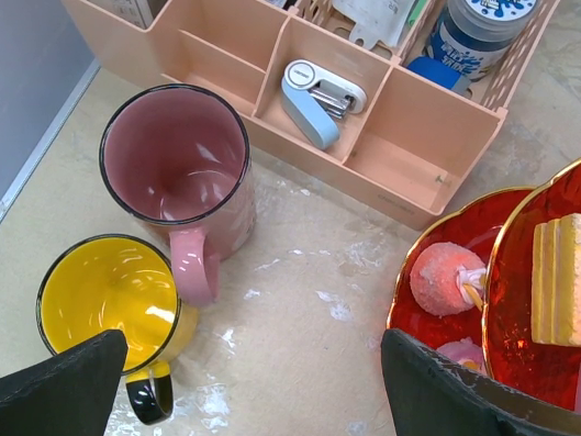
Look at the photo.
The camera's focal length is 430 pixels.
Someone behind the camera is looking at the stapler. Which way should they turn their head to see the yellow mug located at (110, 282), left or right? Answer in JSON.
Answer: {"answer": "left"}
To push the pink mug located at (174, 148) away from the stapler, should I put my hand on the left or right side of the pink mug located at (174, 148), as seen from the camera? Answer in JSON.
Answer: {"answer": "right"}
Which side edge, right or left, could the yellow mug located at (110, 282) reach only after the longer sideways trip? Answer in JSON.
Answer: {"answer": "right"}
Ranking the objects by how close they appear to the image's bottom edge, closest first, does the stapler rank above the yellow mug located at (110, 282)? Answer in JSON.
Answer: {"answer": "no"}
